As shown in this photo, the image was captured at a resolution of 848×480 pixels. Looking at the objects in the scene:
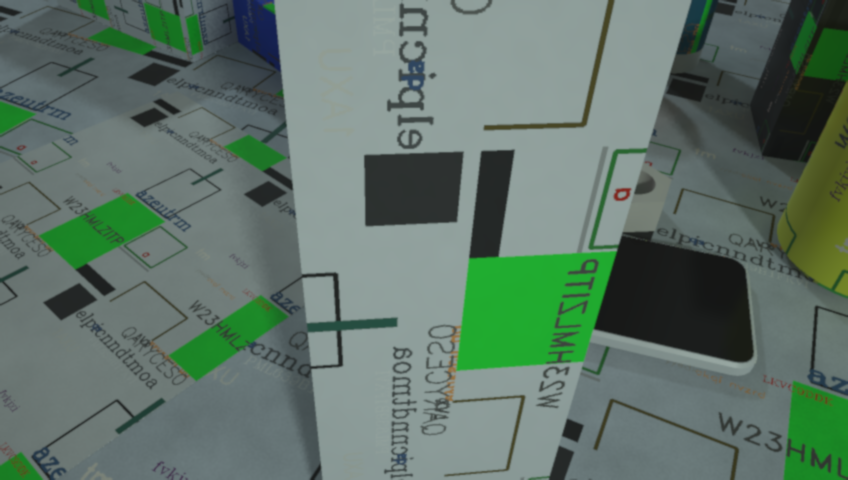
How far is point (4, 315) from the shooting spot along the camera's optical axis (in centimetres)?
31.7

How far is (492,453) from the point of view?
210mm

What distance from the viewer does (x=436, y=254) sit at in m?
0.154

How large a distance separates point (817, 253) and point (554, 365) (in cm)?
22.4

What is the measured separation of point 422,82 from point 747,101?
439 millimetres

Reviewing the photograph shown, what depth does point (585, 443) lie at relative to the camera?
0.916ft

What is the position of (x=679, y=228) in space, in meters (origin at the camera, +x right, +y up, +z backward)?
(0.140, 0.006, -0.384)

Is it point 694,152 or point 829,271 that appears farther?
point 694,152

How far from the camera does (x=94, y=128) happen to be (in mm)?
434

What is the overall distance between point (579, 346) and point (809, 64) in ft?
1.015

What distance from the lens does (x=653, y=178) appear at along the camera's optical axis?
1.258ft

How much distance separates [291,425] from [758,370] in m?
0.204

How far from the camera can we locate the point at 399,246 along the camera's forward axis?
151 mm

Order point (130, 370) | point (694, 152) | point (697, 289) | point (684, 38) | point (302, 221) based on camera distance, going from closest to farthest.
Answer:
1. point (302, 221)
2. point (130, 370)
3. point (697, 289)
4. point (694, 152)
5. point (684, 38)

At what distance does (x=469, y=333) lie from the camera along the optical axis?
0.173m

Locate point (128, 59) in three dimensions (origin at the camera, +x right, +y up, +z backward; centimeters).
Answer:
(-21.2, 12.9, -50.3)

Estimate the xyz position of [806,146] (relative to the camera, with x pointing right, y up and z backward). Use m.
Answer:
(0.235, 0.057, -0.431)

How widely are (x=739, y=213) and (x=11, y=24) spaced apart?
1.756 feet

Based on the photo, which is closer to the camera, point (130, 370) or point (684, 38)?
point (130, 370)

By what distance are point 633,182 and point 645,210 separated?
23.5 centimetres

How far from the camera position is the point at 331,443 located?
0.644ft

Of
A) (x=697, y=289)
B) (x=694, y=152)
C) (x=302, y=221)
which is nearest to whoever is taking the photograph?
(x=302, y=221)

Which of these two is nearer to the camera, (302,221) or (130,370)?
(302,221)
